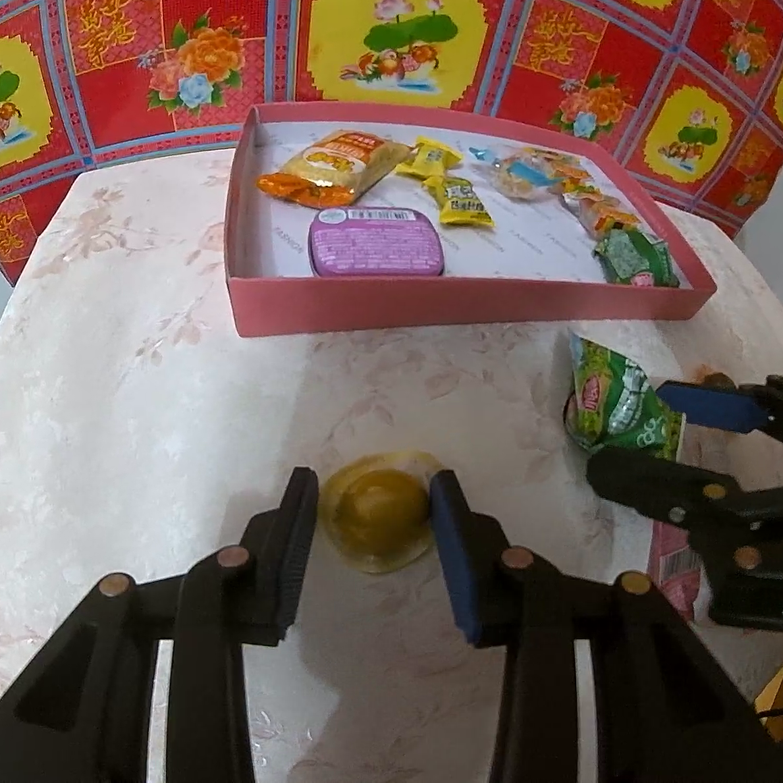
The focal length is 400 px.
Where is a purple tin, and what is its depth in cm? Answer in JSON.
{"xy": [375, 242], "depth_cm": 16.8}
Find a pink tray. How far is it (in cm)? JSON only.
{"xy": [453, 309], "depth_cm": 16.1}
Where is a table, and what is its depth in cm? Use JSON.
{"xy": [124, 355], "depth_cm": 14.3}
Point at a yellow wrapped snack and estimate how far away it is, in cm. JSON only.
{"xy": [380, 517], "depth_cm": 11.0}
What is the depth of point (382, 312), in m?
0.156
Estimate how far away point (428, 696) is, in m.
0.096
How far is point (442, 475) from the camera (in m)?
0.115
